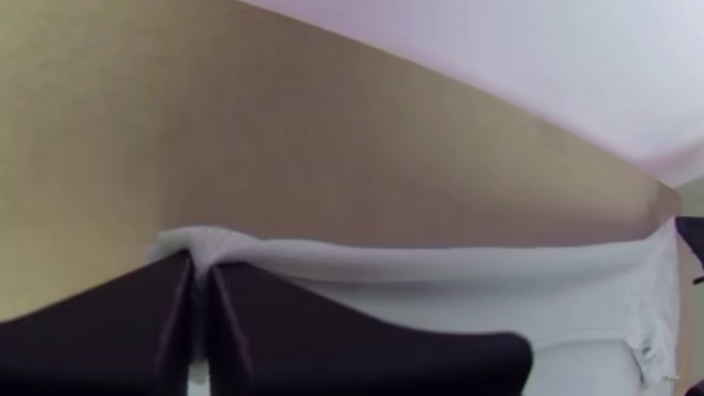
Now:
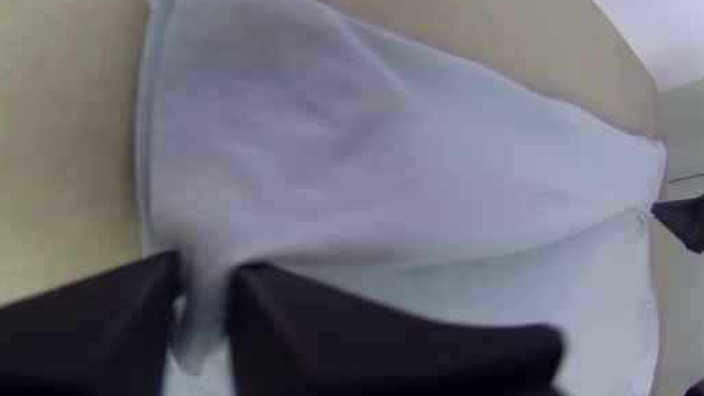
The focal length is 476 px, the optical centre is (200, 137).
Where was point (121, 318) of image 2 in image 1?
on the gripper
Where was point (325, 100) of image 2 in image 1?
out of view
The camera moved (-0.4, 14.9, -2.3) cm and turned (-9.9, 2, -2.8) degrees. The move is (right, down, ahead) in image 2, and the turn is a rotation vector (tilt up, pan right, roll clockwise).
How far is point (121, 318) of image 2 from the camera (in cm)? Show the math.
Match in image 1: it moves with the camera, so can't triangulate
Depth by eye ≈ 6.1 cm
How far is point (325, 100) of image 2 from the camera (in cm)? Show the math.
Match in image 1: out of view, so can't triangulate
Depth by eye ≈ 16.7 cm
